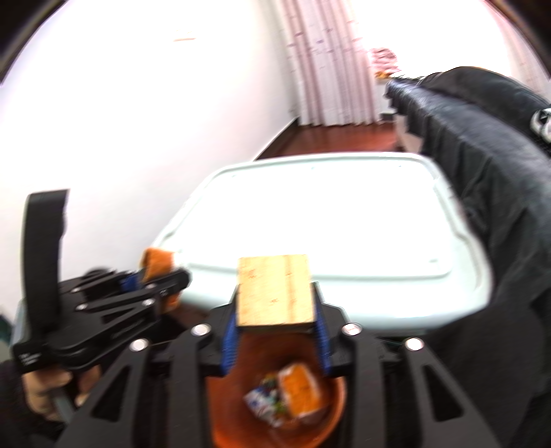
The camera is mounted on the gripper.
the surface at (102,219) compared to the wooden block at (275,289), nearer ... wooden block at (275,289)
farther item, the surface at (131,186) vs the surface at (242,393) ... surface at (131,186)
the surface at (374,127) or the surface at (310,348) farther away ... surface at (374,127)
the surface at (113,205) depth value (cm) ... 54
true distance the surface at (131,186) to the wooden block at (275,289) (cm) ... 75
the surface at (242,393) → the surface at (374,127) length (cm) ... 215
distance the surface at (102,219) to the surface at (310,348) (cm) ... 70
